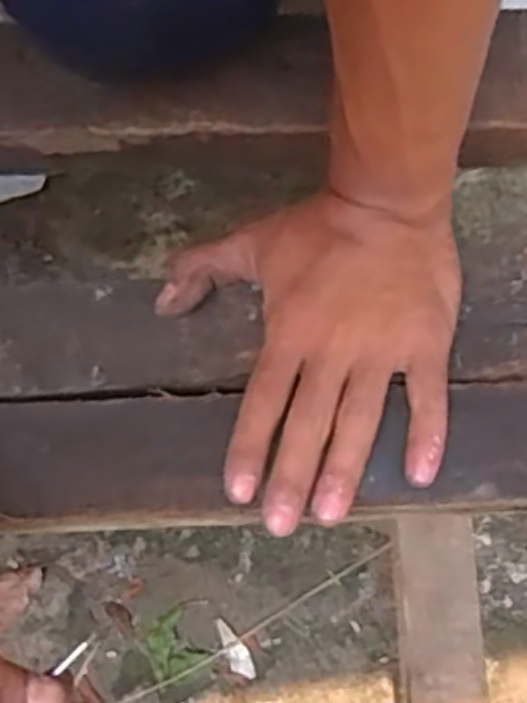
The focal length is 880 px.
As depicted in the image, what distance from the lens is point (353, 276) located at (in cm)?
40.7

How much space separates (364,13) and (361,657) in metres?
0.514

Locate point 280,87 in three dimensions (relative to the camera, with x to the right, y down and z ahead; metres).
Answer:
(0.010, -0.124, 0.455)

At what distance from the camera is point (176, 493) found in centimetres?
39.4

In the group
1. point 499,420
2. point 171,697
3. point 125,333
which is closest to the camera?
point 499,420

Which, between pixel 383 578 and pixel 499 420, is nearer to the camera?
pixel 499 420

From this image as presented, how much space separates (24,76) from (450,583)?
327mm

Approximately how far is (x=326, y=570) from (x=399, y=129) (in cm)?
43.8

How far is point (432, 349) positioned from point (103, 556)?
16.76 inches

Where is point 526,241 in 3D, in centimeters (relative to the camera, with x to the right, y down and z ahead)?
(23.5, -9.6, 79.9)

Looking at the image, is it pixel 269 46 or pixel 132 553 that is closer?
pixel 269 46

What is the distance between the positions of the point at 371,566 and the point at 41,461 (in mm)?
371

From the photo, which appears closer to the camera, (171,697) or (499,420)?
(499,420)

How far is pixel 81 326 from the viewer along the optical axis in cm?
43.9

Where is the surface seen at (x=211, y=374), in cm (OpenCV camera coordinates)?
(-2.4, 1.2, 42.7)

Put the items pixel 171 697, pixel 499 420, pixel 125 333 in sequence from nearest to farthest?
pixel 499 420 → pixel 125 333 → pixel 171 697

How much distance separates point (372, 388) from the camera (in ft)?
1.295

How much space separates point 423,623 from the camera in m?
0.409

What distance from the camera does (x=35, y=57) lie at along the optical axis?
47.6 cm

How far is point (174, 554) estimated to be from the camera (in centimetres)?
72.1

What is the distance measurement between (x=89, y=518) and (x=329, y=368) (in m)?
0.127

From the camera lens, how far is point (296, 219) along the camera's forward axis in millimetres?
428

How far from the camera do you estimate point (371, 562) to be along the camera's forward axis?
70.2 cm
